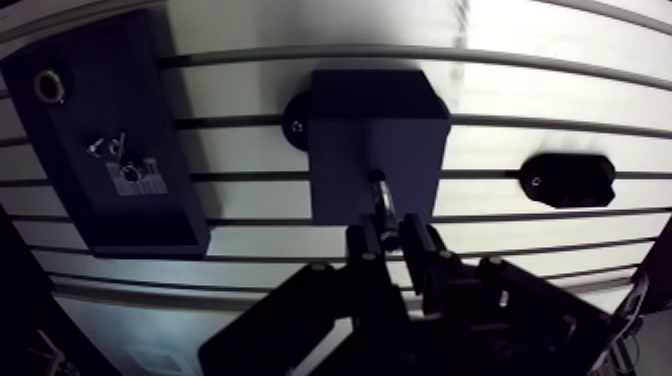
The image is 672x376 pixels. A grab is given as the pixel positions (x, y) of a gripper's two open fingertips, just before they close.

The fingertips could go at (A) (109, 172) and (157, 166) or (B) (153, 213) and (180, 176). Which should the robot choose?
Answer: A

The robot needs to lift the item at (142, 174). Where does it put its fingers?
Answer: [[100, 128], [162, 186]]

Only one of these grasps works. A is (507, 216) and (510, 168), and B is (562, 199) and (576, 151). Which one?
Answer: B

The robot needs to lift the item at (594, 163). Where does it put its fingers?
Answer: [[545, 209], [610, 139]]

